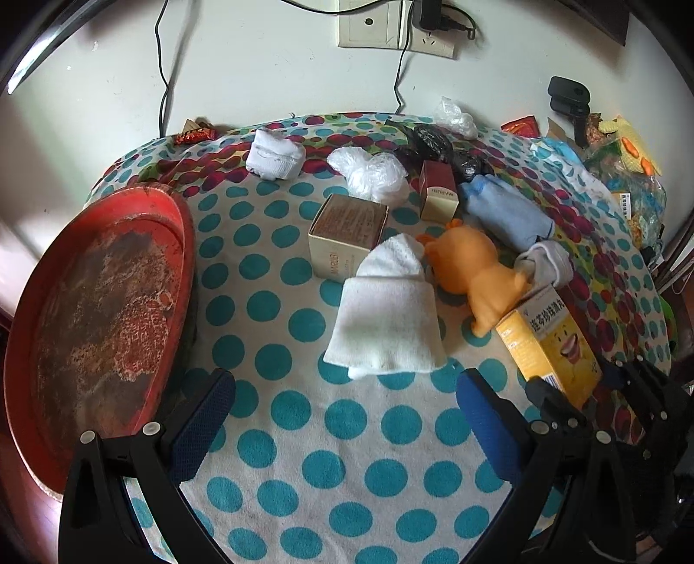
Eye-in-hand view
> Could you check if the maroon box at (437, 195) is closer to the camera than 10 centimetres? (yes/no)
no
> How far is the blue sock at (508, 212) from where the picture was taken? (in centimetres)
around 18.2 centimetres
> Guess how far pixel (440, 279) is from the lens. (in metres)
around 0.172 metres
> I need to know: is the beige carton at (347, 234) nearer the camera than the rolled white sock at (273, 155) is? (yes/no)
yes
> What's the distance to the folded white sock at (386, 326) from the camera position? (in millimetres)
around 136 millimetres
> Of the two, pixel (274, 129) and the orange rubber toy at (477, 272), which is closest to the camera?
the orange rubber toy at (477, 272)
